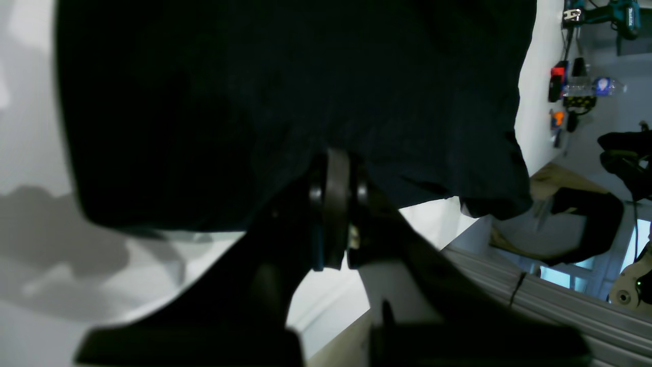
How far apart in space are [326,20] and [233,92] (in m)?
0.093

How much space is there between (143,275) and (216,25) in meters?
0.159

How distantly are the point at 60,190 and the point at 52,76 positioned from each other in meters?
0.055

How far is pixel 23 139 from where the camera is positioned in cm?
12.6

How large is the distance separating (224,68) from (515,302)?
45.0 cm

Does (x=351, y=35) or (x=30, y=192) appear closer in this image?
(x=30, y=192)

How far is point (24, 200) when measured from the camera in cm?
13.1

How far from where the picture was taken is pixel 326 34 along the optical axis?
20.8 cm

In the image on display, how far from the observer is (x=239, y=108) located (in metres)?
0.176

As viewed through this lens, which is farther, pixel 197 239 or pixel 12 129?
pixel 197 239

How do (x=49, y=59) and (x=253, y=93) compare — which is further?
(x=253, y=93)

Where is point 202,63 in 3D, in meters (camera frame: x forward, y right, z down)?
(0.159, -0.074, -0.071)

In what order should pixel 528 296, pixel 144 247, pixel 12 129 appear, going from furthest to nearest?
pixel 528 296 → pixel 144 247 → pixel 12 129

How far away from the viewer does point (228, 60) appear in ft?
0.547

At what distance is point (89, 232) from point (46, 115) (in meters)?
0.063

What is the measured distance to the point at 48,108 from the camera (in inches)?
5.05

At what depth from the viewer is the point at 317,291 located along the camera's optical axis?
0.280 metres

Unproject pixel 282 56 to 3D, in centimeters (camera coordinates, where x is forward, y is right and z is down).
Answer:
(18.9, -3.3, -8.9)

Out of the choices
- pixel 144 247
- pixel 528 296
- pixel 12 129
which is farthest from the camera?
pixel 528 296

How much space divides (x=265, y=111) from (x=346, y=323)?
26.0 centimetres

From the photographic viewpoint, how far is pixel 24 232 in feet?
0.438

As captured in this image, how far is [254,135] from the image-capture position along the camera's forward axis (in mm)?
183

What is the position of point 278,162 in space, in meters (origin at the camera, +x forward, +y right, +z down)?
(0.186, -0.035, -0.016)
